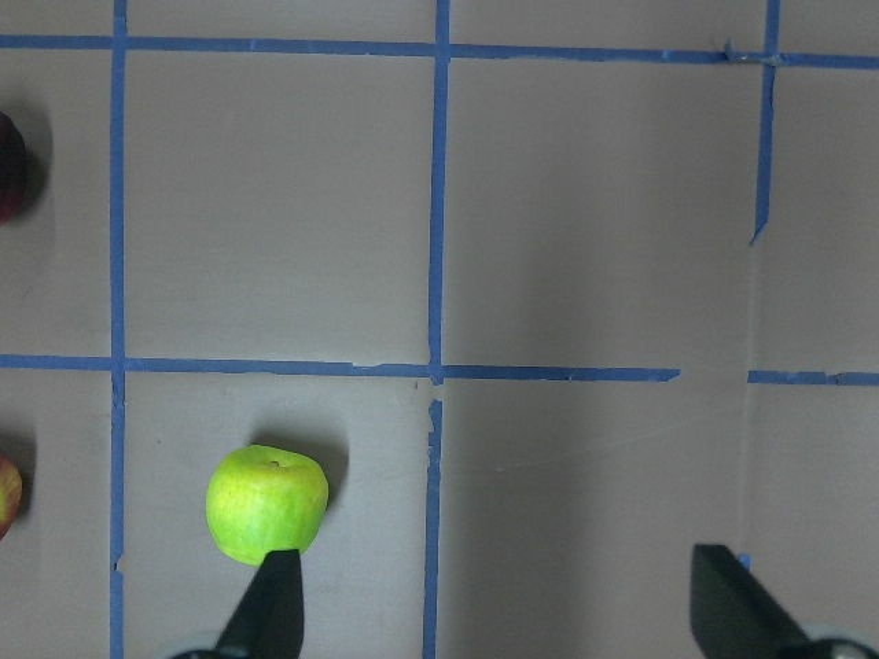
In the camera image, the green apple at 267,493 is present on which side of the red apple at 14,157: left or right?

Right.

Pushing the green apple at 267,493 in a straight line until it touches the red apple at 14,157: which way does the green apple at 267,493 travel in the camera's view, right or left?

Left.

